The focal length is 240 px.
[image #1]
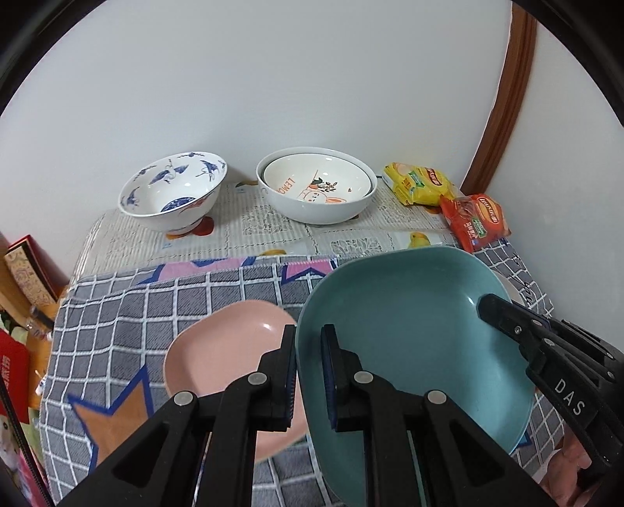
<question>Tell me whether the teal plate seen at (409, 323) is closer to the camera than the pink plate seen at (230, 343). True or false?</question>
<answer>true</answer>
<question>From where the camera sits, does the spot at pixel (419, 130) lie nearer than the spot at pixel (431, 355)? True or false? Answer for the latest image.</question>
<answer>false</answer>
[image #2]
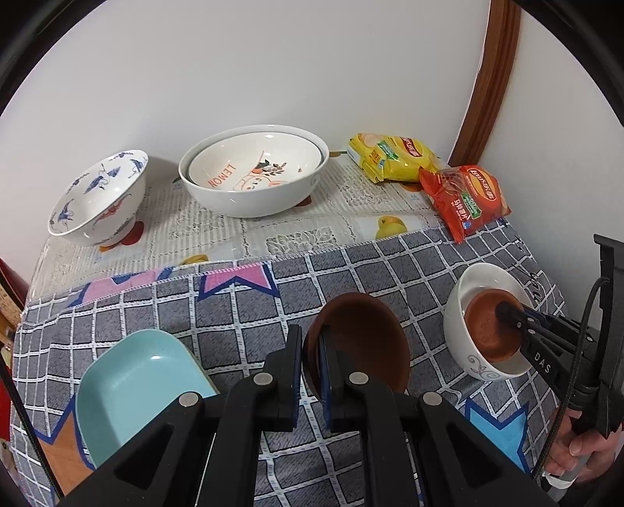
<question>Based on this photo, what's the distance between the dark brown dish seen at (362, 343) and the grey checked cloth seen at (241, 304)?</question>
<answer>12.7 cm</answer>
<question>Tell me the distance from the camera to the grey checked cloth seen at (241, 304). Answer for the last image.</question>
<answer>22.2 cm</answer>
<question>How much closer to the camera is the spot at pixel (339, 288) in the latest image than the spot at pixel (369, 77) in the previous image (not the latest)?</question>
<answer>9.3 cm</answer>
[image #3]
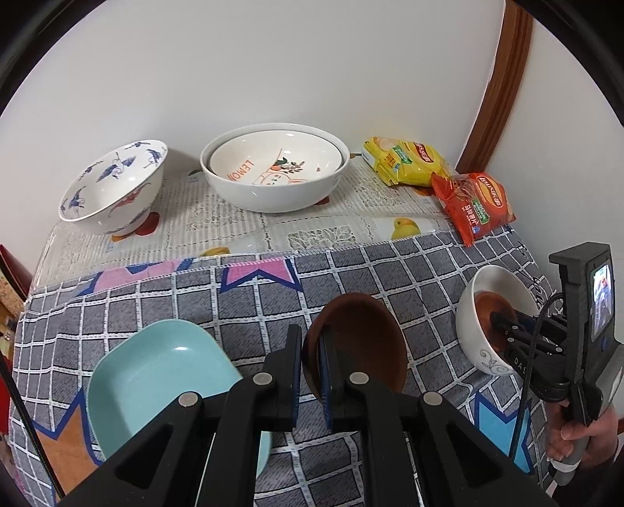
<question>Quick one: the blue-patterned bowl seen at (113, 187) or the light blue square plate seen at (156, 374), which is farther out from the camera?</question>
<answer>the blue-patterned bowl</answer>
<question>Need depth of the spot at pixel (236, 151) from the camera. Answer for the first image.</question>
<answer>39.6 cm</answer>
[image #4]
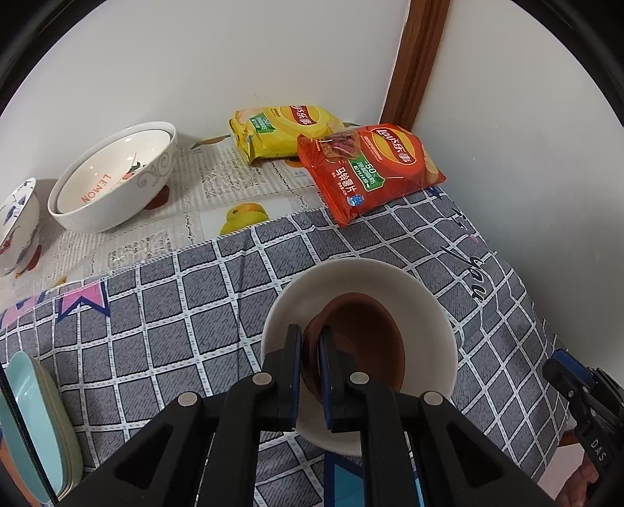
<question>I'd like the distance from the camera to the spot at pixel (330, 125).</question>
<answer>30.9 cm</answer>
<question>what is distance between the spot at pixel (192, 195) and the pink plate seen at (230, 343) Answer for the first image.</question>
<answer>28.3 cm</answer>
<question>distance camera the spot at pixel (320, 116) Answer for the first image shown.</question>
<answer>38.3 cm</answer>
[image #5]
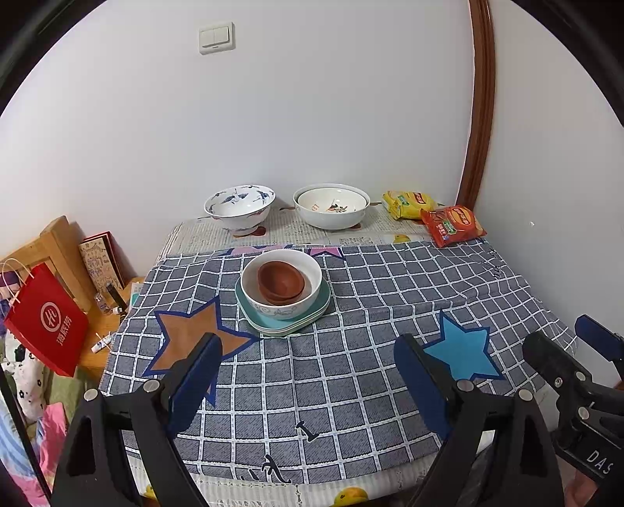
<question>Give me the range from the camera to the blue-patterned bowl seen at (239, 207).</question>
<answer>62.8 cm</answer>
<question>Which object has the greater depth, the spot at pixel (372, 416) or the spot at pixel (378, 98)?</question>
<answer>the spot at pixel (378, 98)</answer>
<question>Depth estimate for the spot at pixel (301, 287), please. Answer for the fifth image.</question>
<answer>36.5 cm</answer>
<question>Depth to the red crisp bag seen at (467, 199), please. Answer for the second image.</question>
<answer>28.1 cm</answer>
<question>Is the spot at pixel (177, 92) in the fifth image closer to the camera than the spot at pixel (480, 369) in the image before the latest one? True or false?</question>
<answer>false</answer>
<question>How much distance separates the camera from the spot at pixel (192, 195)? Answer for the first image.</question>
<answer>37.5 cm</answer>
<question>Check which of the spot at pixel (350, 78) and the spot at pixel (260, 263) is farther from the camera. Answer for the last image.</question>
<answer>the spot at pixel (350, 78)</answer>
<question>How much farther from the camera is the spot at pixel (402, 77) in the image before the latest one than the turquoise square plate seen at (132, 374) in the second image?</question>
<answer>18.9 cm</answer>
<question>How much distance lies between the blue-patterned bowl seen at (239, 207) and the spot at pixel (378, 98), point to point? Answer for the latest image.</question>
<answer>50.3 cm</answer>
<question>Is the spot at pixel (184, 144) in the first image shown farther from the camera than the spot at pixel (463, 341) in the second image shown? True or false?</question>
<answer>true</answer>
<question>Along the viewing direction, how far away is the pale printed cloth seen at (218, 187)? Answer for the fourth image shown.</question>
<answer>26.6 cm</answer>
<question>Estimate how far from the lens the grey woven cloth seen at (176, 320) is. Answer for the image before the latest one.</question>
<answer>17.4 cm</answer>
